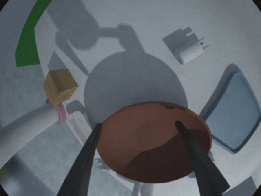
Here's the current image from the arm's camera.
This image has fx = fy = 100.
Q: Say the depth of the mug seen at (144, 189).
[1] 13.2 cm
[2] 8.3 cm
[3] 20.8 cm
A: [3]
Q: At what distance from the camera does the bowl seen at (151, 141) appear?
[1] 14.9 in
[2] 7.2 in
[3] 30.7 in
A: [2]
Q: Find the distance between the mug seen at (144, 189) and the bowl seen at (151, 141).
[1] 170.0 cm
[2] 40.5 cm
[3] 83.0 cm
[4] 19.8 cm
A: [4]
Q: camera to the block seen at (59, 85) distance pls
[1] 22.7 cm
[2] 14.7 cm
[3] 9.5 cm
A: [2]
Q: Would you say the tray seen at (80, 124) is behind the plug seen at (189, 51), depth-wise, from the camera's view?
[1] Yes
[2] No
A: [1]
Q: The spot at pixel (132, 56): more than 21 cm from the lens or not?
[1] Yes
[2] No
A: [2]
